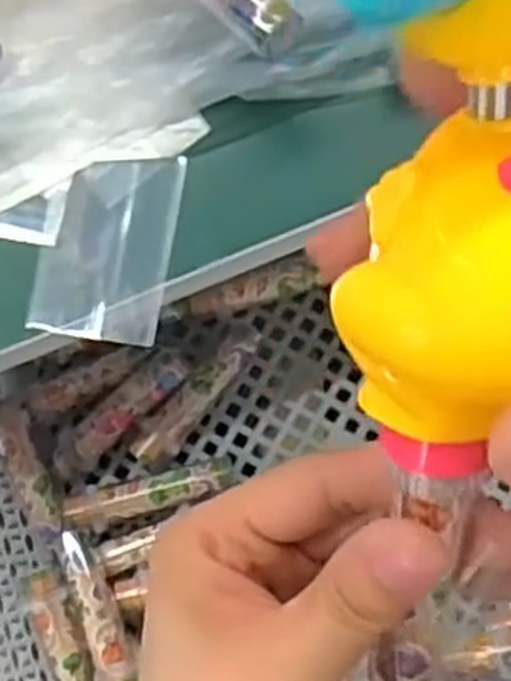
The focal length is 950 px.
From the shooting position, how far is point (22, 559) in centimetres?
43.6

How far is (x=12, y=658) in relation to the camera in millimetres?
404

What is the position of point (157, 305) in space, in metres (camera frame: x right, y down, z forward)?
(-0.035, -0.012, 0.340)

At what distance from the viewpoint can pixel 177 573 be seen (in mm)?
227

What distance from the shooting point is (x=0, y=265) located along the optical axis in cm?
35.2

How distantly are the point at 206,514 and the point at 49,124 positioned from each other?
18.0 cm

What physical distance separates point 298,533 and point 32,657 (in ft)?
0.78

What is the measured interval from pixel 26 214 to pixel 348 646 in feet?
0.71

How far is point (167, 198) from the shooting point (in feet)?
1.14

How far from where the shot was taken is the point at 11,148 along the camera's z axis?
0.36m

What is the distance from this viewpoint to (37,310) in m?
0.35

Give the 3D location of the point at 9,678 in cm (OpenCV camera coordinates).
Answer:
(-10.7, 14.7, 39.6)

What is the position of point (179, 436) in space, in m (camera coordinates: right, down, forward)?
(-0.036, 0.046, 0.446)

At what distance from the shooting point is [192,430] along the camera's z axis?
448 mm

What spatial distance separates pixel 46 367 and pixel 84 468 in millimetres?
59

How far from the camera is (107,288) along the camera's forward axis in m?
0.34
